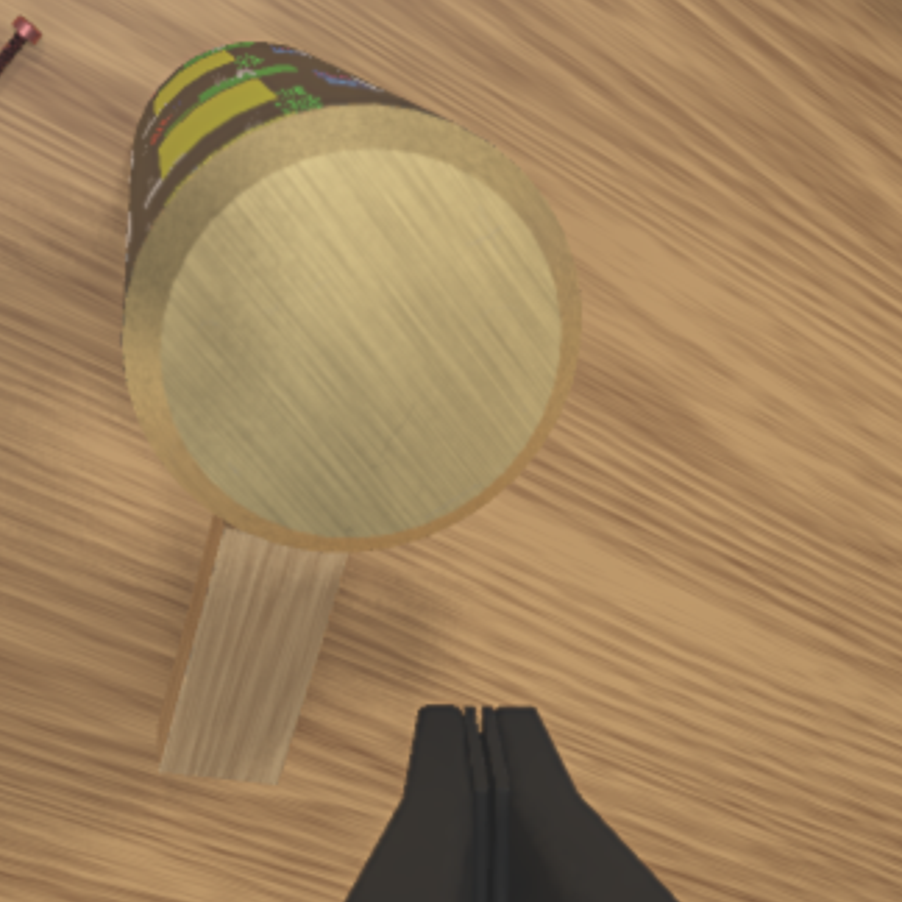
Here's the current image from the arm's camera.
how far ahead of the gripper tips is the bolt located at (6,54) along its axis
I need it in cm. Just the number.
8.4
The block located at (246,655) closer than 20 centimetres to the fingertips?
Yes
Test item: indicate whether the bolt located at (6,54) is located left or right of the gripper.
left
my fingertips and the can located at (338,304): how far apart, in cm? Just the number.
7.2
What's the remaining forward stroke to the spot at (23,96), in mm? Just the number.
90
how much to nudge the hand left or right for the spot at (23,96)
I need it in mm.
left: 88
